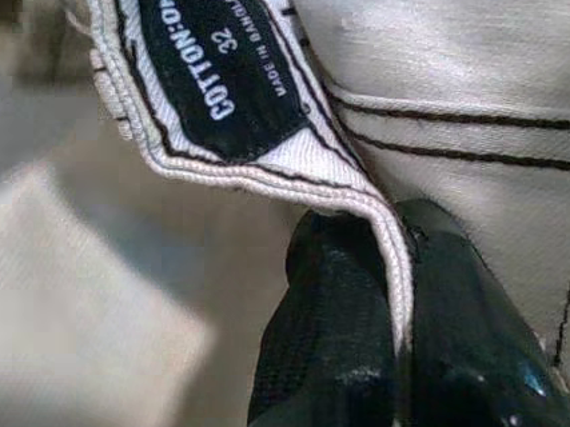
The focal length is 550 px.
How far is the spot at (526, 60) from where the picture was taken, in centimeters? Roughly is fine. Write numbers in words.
seven centimetres
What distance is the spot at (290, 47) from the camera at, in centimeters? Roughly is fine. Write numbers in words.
eight centimetres
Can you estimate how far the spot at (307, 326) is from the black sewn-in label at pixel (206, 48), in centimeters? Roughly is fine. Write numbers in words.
four centimetres
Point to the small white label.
no small white label visible
